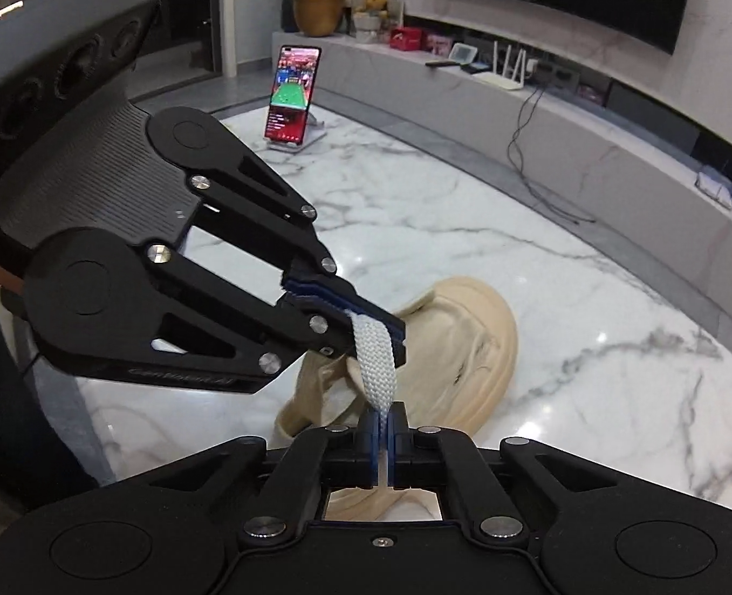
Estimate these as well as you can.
**Camera-to-surface at (321, 24) range?**
Roughly 74.9 in

**Camera-to-surface at (517, 184) range?**
Roughly 55.5 in

**Camera-to-surface at (577, 341) range?**
Roughly 14.3 in

